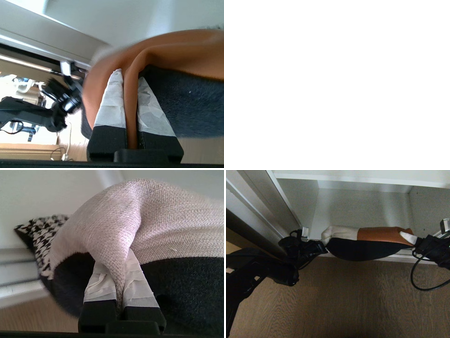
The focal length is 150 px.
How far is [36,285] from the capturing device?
0.377 m

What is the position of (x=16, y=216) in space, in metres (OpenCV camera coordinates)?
(-0.261, -0.102, 0.392)

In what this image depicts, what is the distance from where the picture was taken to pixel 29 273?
37.0 centimetres

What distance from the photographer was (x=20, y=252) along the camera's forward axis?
0.380 m

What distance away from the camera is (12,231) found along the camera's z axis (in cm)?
38.4

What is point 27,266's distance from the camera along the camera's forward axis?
37.8cm

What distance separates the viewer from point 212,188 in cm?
52.3

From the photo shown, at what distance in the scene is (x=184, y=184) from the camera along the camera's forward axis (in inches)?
22.64

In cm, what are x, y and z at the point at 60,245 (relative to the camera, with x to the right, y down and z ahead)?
(-4.8, -0.8, 13.9)

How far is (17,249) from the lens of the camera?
1.239ft

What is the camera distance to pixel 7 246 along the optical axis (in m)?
0.363
